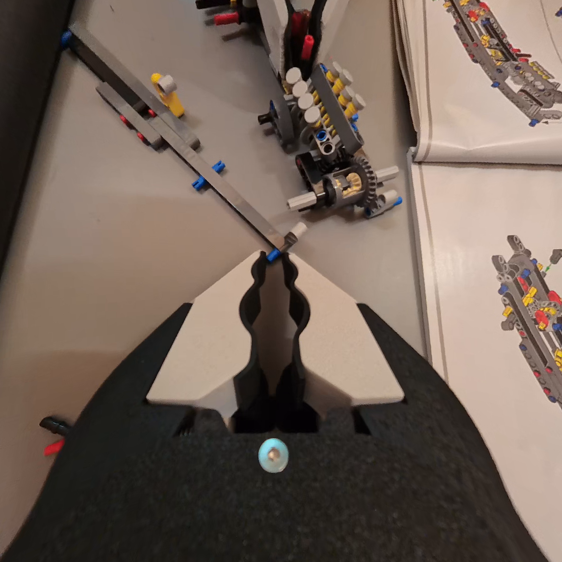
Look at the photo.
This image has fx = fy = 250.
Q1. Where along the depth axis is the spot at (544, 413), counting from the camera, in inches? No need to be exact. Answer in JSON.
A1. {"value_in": 6}

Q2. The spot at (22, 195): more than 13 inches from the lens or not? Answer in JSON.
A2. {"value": false}

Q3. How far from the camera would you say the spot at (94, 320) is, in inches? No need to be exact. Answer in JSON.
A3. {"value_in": 6}

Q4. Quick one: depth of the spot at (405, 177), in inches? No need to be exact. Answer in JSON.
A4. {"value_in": 7}

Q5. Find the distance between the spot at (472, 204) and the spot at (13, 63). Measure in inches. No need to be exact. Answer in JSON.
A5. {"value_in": 11}

